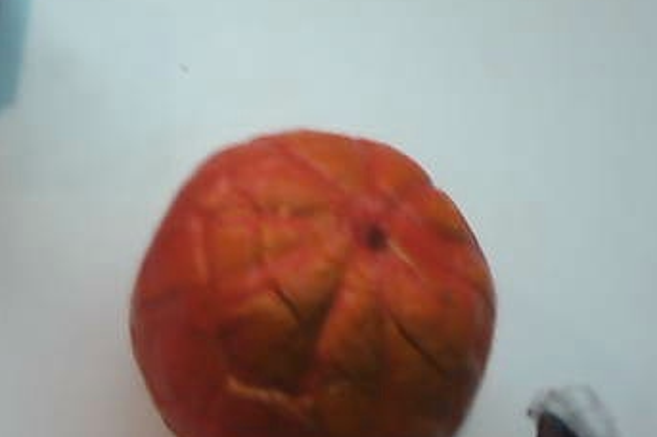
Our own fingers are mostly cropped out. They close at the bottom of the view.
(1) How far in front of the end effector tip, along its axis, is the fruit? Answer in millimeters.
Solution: ~44 mm.
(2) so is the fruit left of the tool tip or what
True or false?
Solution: False.
